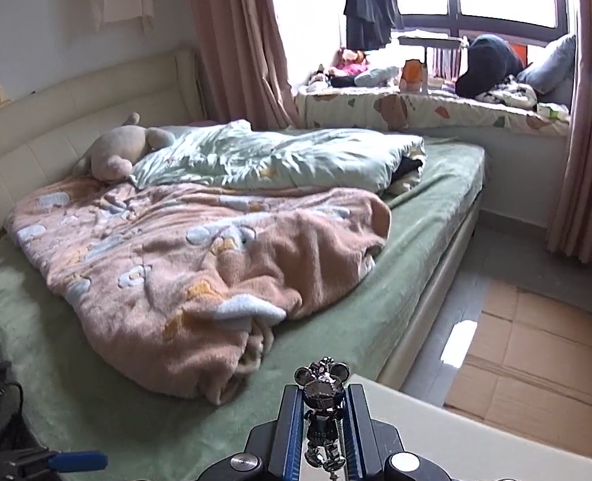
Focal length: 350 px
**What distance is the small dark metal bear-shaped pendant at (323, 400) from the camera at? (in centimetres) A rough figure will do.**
10 centimetres

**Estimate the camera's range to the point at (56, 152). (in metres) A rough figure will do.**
1.60 metres

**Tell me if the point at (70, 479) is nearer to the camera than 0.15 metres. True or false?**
false

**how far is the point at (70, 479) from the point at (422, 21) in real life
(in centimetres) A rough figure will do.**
297 centimetres

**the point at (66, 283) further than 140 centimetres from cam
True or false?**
false

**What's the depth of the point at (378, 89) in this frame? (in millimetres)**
1853 millimetres

